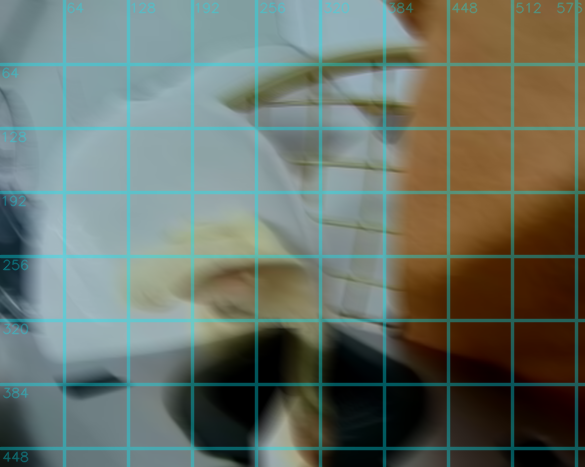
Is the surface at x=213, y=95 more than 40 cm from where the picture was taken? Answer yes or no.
No
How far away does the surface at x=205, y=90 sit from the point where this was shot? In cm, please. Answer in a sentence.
Relative to the camera, the surface at x=205, y=90 sits at a depth of 20.1 cm.
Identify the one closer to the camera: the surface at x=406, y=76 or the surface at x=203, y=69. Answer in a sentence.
Of the surface at x=406, y=76 and the surface at x=203, y=69, nearest the camera position is the surface at x=203, y=69.
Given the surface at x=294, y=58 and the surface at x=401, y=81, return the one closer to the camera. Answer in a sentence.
Weighing the surface at x=294, y=58 against the surface at x=401, y=81 for camera distance, the nearer is the surface at x=294, y=58.
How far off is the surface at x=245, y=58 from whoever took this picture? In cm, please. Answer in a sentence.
The estimated depth of the surface at x=245, y=58 from the camera is 18.7 cm.
